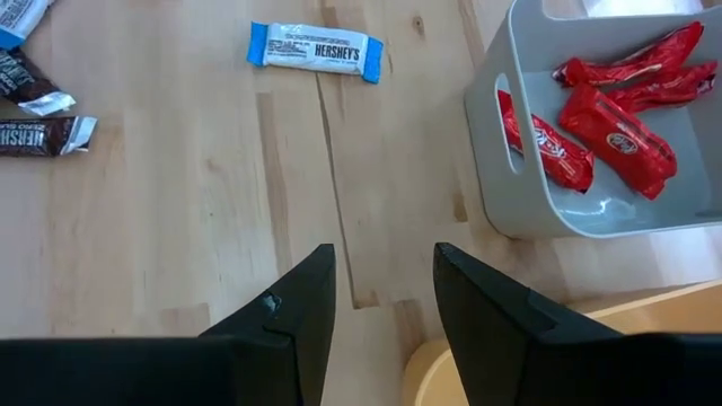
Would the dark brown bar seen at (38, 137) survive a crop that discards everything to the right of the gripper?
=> Yes.
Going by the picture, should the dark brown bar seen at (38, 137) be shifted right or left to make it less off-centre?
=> Right.
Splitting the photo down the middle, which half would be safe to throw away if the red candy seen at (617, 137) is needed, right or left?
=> Left.
